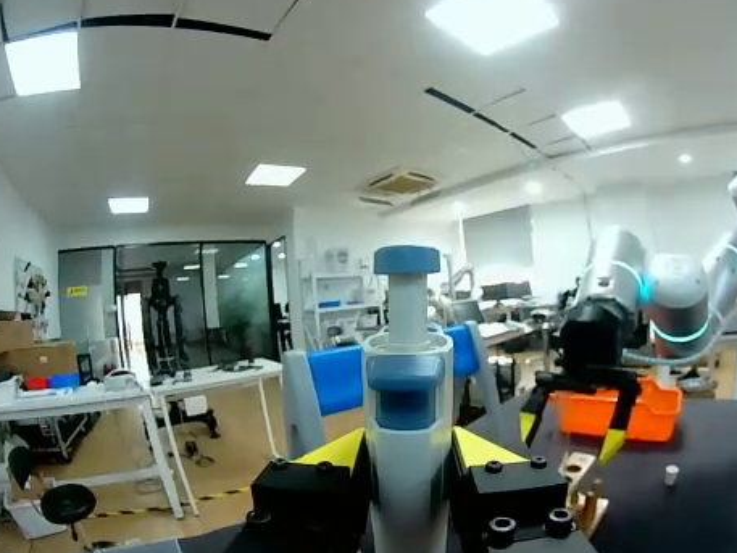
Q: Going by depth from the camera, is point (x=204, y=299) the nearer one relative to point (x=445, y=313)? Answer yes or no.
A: no
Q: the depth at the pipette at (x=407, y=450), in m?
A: 0.08
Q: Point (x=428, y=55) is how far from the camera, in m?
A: 1.92
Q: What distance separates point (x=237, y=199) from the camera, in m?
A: 4.58
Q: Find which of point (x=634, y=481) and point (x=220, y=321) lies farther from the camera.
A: point (x=220, y=321)
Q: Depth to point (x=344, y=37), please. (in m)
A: 1.72
